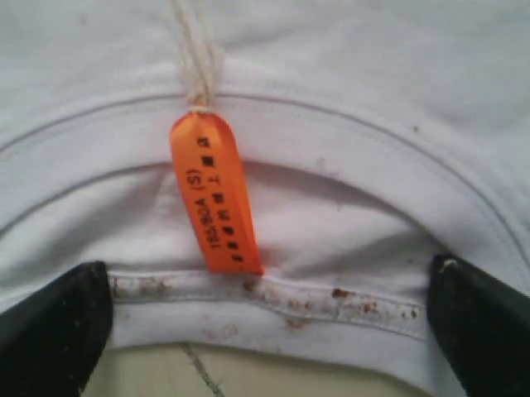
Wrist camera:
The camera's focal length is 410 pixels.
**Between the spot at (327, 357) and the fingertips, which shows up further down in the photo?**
The spot at (327, 357)

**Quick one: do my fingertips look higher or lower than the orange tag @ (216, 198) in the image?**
Lower

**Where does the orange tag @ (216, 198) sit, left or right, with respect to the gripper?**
Left

